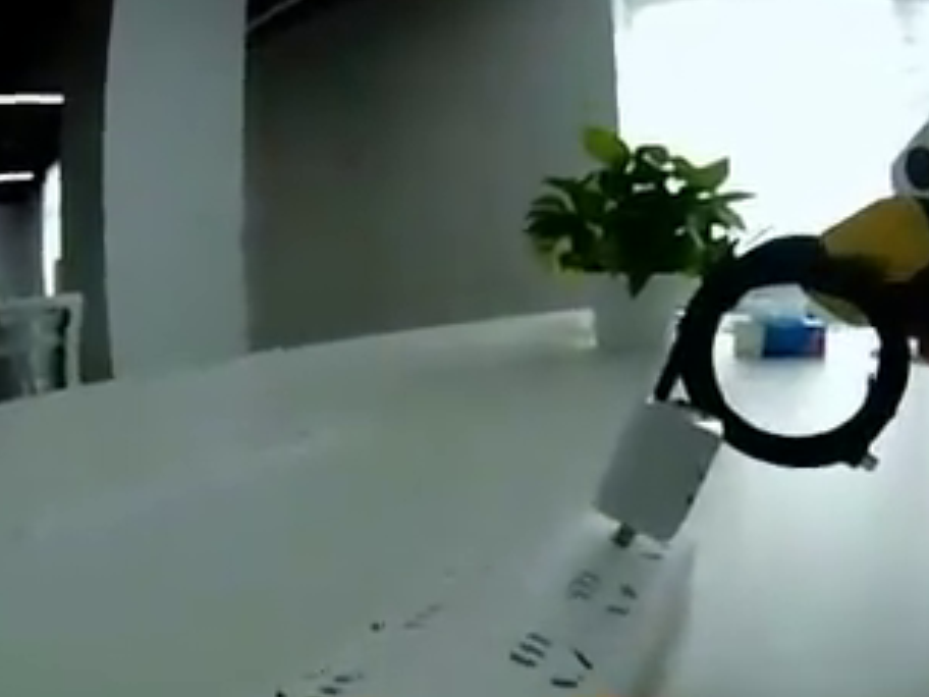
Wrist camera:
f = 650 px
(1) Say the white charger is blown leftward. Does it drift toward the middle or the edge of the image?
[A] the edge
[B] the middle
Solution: B
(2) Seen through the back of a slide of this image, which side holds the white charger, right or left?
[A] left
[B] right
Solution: A
